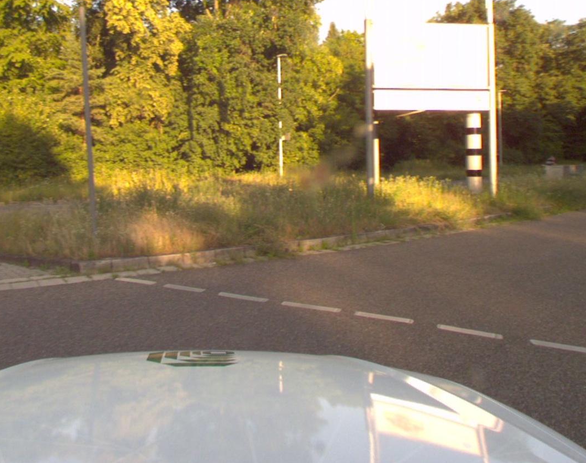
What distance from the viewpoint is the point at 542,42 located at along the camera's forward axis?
8072cm

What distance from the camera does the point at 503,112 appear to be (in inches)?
2661

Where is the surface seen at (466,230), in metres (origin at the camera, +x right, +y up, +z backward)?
(3.14, 0.08, -11.12)

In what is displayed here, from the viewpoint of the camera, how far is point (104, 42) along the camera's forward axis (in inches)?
1475

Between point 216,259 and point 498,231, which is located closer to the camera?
point 216,259

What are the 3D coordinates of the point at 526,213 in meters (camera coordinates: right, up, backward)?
(5.08, 0.50, -13.49)

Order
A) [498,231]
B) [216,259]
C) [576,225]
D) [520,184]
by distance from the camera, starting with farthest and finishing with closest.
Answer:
[520,184] > [576,225] > [498,231] > [216,259]

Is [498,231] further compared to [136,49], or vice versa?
[136,49]

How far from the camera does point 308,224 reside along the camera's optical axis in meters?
9.55

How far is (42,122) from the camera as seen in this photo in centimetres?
2797

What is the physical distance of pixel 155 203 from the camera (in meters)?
9.01

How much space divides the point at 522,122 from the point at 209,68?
4691cm

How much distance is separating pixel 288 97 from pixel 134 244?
101 ft

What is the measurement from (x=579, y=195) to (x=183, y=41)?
98.1 ft

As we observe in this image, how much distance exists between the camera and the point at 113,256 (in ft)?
22.4

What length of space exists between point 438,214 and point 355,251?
352 centimetres

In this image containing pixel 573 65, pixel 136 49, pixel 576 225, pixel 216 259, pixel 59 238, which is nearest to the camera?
pixel 59 238

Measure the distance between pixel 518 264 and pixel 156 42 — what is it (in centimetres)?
2934

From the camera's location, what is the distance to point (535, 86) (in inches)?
2907

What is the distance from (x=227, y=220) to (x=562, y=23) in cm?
8760

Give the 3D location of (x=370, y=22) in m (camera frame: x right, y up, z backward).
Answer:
(1.79, 4.93, -12.88)

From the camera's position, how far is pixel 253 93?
37.4m

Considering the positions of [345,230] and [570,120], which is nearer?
[345,230]
